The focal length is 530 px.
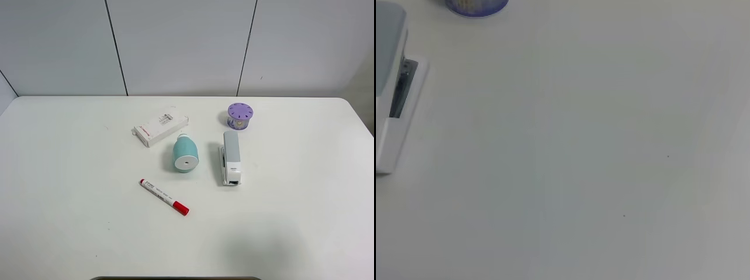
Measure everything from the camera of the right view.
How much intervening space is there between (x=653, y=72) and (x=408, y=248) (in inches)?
10.72

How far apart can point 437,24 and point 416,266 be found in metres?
0.26

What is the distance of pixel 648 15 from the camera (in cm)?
55.7

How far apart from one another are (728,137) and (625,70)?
115 mm

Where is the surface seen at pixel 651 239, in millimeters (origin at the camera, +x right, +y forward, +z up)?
(67, 403, -76)

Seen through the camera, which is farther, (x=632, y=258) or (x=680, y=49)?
(x=680, y=49)

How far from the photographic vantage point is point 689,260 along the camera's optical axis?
1.291 feet

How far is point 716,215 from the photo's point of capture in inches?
16.42

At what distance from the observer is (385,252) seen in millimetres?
391

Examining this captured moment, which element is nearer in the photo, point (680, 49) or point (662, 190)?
point (662, 190)

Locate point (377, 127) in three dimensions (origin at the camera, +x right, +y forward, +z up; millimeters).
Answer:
(-137, 399, 9)

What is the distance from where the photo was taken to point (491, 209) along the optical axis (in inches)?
16.31

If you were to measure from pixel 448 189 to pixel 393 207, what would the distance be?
0.139ft

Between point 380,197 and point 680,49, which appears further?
point 680,49

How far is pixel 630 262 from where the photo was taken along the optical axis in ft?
1.28

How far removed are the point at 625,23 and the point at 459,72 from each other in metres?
0.18

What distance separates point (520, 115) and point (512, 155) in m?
0.04

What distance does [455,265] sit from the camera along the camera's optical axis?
0.39 meters

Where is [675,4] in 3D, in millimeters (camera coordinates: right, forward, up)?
(121, 568, 144)

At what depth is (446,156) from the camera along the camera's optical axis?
443 millimetres

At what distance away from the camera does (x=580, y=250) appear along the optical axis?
0.40m
